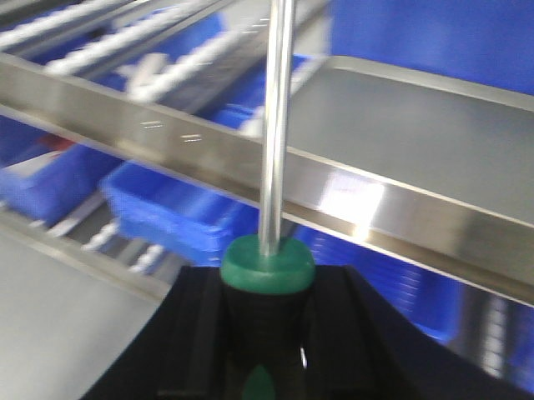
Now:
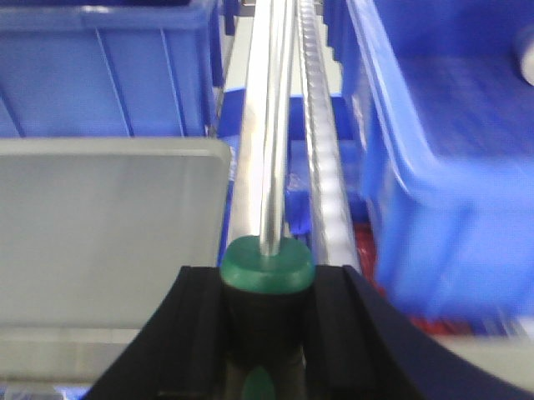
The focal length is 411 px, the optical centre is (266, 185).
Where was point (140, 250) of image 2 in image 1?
[503, 161]
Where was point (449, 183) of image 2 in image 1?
out of view
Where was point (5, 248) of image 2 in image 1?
[376, 129]
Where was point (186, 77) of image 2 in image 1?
out of view
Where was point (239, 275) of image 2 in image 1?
moved
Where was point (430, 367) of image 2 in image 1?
on the gripper
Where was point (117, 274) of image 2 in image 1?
[486, 174]
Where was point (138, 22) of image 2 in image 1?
out of view
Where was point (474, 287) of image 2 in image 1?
out of view
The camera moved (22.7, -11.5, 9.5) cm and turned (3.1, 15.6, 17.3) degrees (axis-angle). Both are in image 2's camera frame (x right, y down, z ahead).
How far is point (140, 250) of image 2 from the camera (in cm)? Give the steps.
In image 1: (503, 161)
Lens distortion: small
With the camera's turn undone = (503, 161) rotated by (-3.1, -15.6, -17.3) degrees = (360, 138)
Parallax in x = 360 - 140 = 220 px
Pixels from centre = 360 - 266 = 94 px
Depth = (focal length * move right - pixels from centre * move ahead) / parallax = (411 * 22.7 - 94 * 9.5) / 220 = (9329.7 - 893) / 220 = 8436.7 / 220 = 38.3 cm
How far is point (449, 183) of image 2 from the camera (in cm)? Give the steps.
In image 1: out of view, so can't triangulate
Estimated depth: about 25.5 cm
